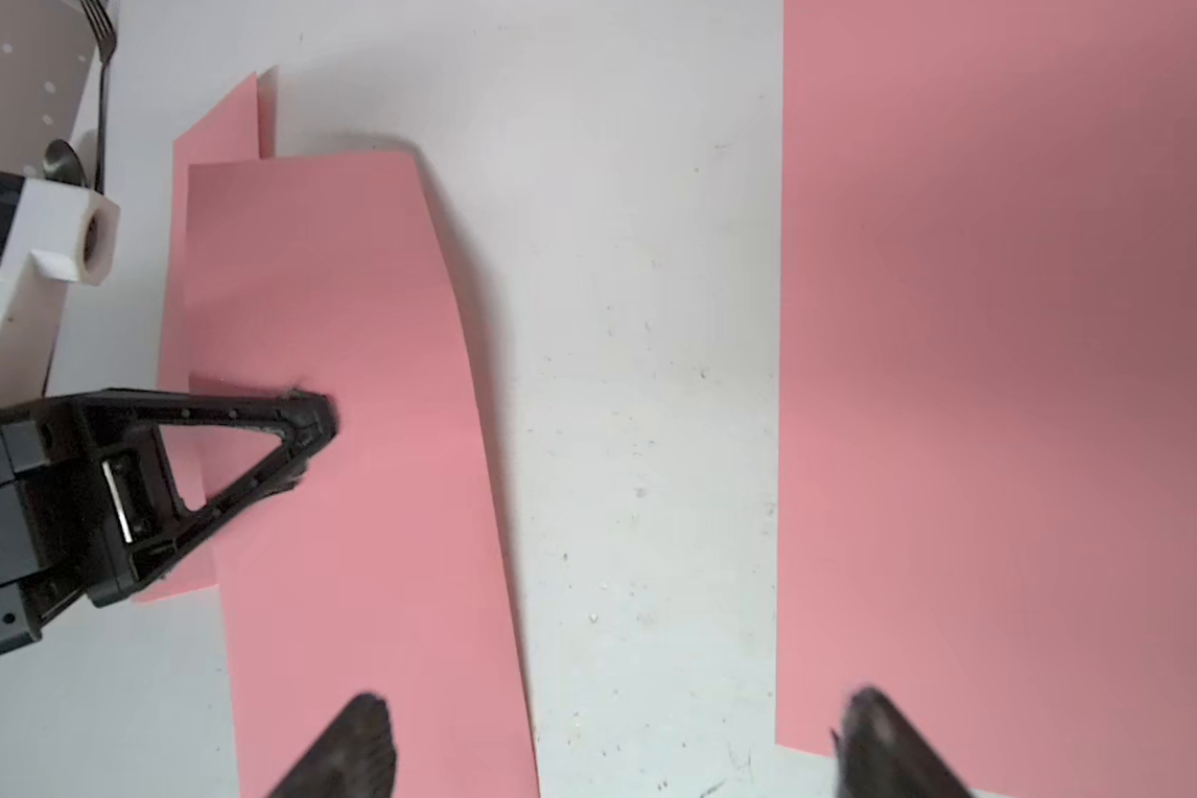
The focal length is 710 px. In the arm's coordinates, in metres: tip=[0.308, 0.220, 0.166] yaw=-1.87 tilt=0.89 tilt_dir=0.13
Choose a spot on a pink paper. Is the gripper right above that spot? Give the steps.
Pink paper: pixel (1194, 248)
Going straight down, the gripper lands at: (839, 640)
Error right in the picture ≈ 0.114 m
Error up in the picture ≈ 0.105 m
Picture right, in the arm's axes = (cos(yaw), sin(yaw)) = (cos(-1.87), sin(-1.87)) = (-0.295, -0.956)
Picture up, in the arm's axes = (-sin(yaw), cos(yaw)) = (0.956, -0.295)
Move = error right × picture right + error up × picture up = 0.114 × (-0.295, -0.956) + 0.105 × (0.956, -0.295) = (0.067, -0.140) m
New position = tip + move = (0.308, 0.220) + (0.067, -0.140) = (0.375, 0.080) m
Length of the move = √(0.067² + (-0.140)²) = 0.155 m
Lined up (within 0.02 m)? 0.155 ≥ 0.02, so no
